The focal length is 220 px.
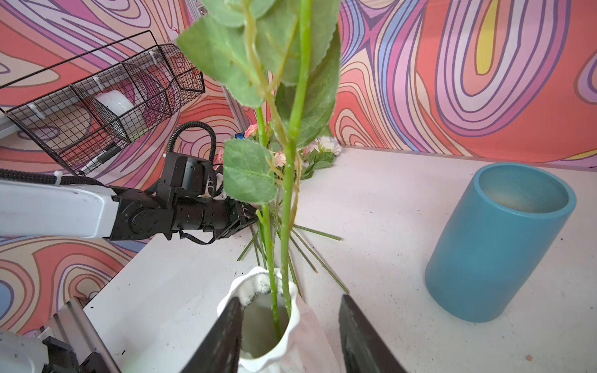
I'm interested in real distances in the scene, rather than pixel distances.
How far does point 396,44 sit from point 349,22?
12.2 centimetres

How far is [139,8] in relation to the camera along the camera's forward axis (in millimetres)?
541

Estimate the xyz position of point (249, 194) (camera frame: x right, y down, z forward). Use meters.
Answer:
(-0.028, 0.004, 0.121)

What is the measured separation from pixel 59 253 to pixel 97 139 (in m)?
0.268

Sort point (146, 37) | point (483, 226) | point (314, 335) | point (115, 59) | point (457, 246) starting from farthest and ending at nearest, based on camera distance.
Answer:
point (146, 37)
point (115, 59)
point (457, 246)
point (483, 226)
point (314, 335)

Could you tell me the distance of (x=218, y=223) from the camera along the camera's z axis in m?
0.413

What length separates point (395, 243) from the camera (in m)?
0.443

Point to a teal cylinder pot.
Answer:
(498, 245)

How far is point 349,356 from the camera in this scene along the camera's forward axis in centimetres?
8.4

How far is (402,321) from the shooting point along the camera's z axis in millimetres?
351

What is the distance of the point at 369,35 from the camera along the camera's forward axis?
0.531 metres

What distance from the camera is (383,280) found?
1.314ft

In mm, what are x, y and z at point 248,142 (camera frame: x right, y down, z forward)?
(-27, -22, 117)

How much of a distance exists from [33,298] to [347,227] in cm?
72.9

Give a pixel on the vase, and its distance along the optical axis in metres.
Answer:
(292, 325), 0.160 metres

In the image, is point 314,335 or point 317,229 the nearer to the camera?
point 314,335

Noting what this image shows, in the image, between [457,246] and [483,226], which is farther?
[457,246]

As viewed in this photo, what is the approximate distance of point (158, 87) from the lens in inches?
23.20

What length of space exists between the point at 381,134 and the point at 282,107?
0.640m
